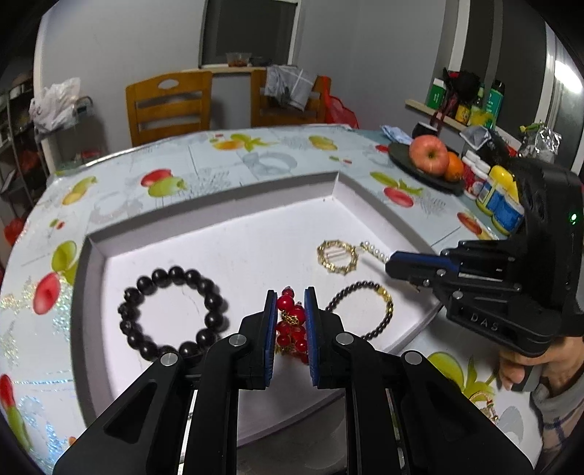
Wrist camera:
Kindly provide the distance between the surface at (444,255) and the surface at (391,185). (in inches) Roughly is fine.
Approximately 9 inches
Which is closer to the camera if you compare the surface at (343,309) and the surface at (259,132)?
The surface at (343,309)
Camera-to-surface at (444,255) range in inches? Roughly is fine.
Approximately 6 inches
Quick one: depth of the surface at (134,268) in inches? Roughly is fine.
Approximately 7 inches
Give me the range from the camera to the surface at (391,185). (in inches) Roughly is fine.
Approximately 14 inches
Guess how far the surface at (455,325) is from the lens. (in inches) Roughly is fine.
Approximately 7 inches
